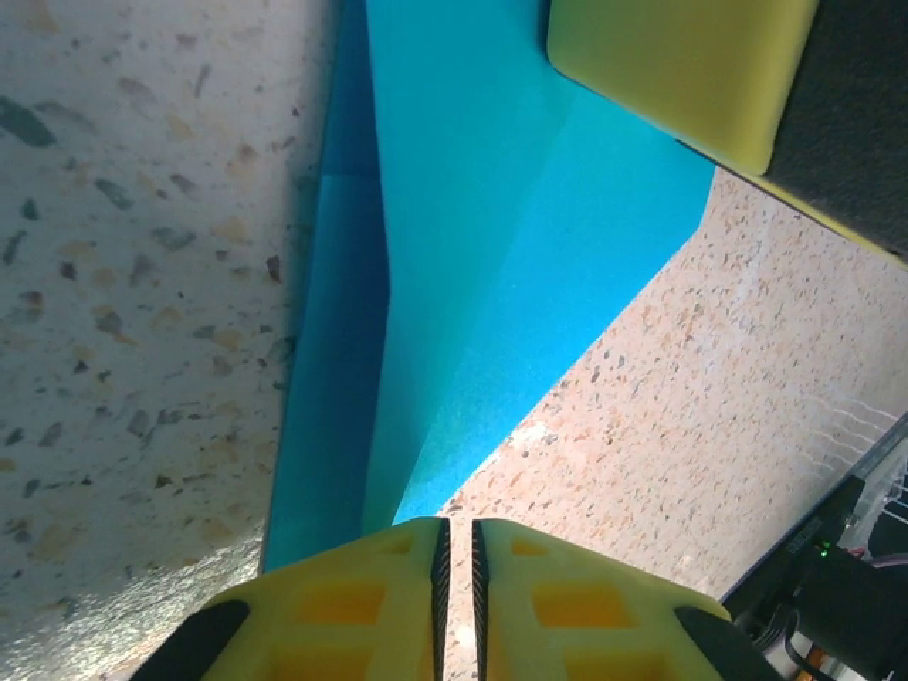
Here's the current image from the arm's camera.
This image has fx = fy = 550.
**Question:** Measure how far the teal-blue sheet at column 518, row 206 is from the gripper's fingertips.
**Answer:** 58 millimetres

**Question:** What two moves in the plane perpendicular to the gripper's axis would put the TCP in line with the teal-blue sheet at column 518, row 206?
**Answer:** 9 millimetres to the right / 50 millimetres up

